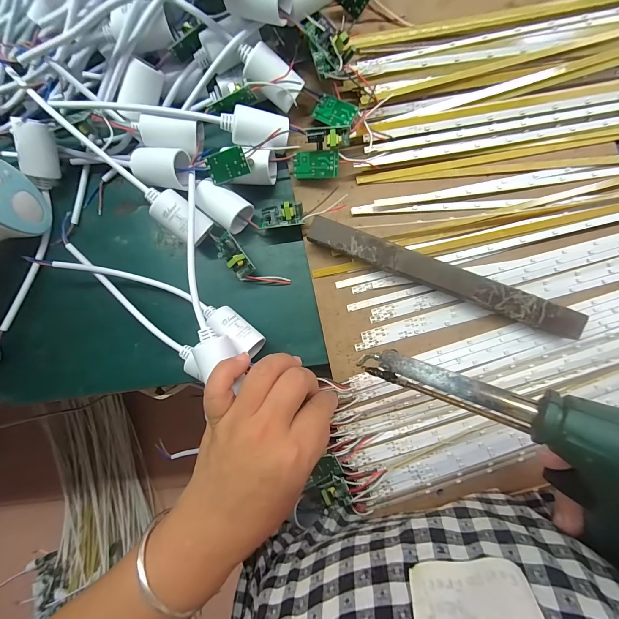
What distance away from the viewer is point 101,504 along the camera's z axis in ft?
3.21

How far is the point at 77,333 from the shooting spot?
0.28 meters

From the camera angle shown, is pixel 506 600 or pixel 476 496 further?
pixel 476 496

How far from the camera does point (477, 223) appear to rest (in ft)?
0.83

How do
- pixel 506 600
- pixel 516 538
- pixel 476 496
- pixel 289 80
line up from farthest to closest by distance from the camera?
pixel 289 80 > pixel 476 496 > pixel 516 538 > pixel 506 600

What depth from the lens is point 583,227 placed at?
244 millimetres

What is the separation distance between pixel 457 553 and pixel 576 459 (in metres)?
0.09

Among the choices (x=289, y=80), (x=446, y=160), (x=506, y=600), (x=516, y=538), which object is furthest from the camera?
(x=446, y=160)

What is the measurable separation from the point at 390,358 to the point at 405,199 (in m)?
0.14

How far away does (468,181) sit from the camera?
259 mm

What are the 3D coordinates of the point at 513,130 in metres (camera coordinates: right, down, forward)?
(0.166, -0.145, 0.250)

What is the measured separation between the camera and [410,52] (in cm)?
24.6

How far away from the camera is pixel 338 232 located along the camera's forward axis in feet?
0.80

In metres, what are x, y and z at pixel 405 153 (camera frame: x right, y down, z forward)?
(0.080, -0.129, 0.255)

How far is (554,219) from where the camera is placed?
9.62 inches

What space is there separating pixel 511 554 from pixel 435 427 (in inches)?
3.61

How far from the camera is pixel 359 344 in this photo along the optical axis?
255mm

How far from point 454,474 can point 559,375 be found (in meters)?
0.11

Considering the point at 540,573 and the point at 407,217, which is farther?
the point at 407,217

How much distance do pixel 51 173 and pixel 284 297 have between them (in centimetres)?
23.1

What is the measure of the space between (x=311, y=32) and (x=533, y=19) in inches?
6.90

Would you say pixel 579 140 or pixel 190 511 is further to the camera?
pixel 579 140

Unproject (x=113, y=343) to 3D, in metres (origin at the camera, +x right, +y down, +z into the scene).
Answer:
(-0.175, 0.031, 0.276)
